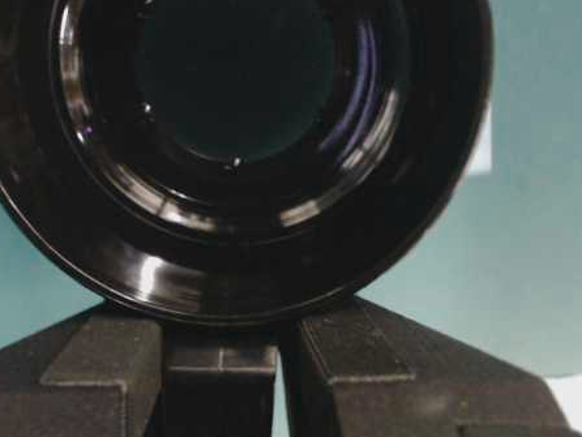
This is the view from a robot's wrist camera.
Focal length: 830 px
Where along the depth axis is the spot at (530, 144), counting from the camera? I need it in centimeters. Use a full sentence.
From the viewpoint of this photo, the spot at (530, 144) is 19 cm away.

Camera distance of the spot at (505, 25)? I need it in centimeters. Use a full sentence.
Measured from the camera, the spot at (505, 25) is 18 cm away.

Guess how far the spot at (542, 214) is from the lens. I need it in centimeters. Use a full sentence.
The range from the camera to the spot at (542, 214) is 19 cm.

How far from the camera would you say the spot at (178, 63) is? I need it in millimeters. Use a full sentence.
From the lens, the spot at (178, 63) is about 179 mm away.

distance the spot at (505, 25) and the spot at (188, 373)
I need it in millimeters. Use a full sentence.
Taking depth into account, the spot at (505, 25) and the spot at (188, 373) are 106 mm apart.

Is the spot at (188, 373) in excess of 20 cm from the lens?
no

